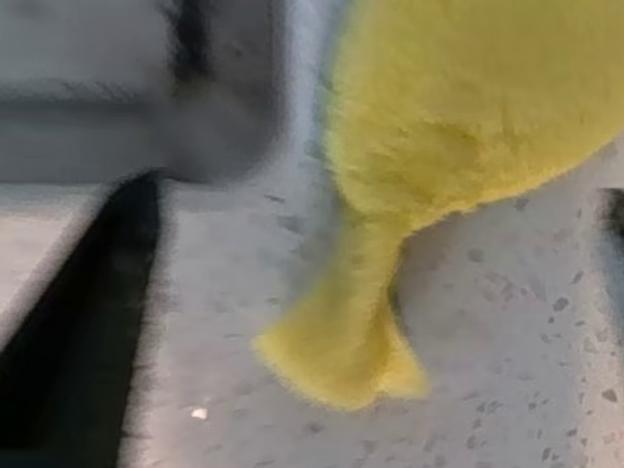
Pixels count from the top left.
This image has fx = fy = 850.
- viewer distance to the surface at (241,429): 17.3 centimetres
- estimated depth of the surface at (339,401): 16.7 centimetres
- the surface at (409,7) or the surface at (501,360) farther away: the surface at (501,360)
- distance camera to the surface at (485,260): 18.1 centimetres
